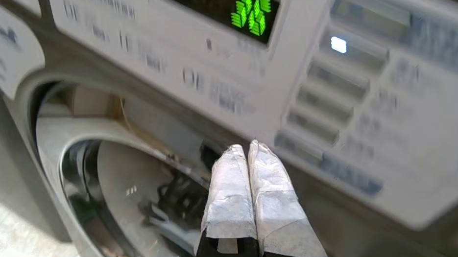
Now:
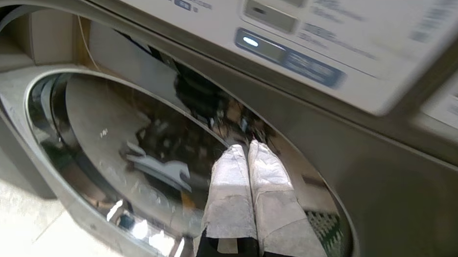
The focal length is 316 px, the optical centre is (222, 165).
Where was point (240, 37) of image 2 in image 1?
[280, 139]
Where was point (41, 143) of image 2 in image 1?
[69, 195]
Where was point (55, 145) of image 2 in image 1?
[83, 198]
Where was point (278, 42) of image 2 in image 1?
[318, 149]
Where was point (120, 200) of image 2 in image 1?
out of view
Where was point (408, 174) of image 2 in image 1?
out of view
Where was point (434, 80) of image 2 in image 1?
out of view
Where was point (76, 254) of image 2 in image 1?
out of view
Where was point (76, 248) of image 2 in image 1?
out of view
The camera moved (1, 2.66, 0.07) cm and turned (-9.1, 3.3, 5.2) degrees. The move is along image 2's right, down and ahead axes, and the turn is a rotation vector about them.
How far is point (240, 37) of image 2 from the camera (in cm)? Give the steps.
Match in image 1: (280, 139)
Lens distortion: small
Corrected for the turn = (280, 139) rotated by (9.1, -3.3, -5.2) degrees = (258, 83)
Parallax in y = 83 − 37 = 46 px
Pixels from centre = 83 − 165 = -82 px
Depth = (focal length × move down − pixels from centre × move ahead) ÷ parallax = (316 × 2.66 − (-82) × 0.07) ÷ 46 = (840.56 − (-5.74)) ÷ 46 = 846.3 ÷ 46 = 18.4 cm
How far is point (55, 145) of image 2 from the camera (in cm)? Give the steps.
Match in image 1: (83, 198)
Lens distortion: small
Corrected for the turn = (83, 198) rotated by (9.1, -3.3, -5.2) degrees = (63, 161)
Parallax in y = 161 − 145 = 16 px
Pixels from centre = 161 − 165 = -4 px
Depth = (focal length × move down − pixels from centre × move ahead) ÷ parallax = (316 × 2.66 − (-4) × 0.07) ÷ 16 = (840.56 − (-0.28)) ÷ 16 = 840.84 ÷ 16 = 52.6 cm
